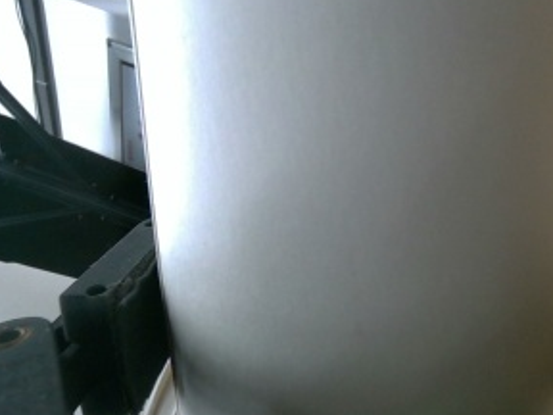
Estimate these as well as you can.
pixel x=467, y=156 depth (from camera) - 4.9 cm
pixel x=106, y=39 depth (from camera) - 164.5 cm
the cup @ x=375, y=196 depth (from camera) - 5.1 cm
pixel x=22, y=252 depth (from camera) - 174.9 cm
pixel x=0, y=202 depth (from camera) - 169.2 cm
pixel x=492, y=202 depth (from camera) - 5.1 cm
